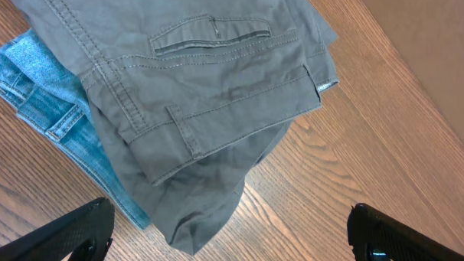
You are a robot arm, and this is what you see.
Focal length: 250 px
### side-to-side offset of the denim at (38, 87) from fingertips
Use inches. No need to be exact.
Best guess: 6 in left.

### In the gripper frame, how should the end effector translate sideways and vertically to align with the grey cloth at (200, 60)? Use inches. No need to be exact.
Shift 1 in left and 1 in up.

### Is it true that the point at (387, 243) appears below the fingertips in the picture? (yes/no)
Yes.

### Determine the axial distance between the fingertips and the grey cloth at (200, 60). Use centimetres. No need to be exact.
Approx. 15 cm.

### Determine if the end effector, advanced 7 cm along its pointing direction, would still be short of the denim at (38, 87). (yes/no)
Yes.

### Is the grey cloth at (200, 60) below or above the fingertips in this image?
The grey cloth at (200, 60) appears above the fingertips in the image.

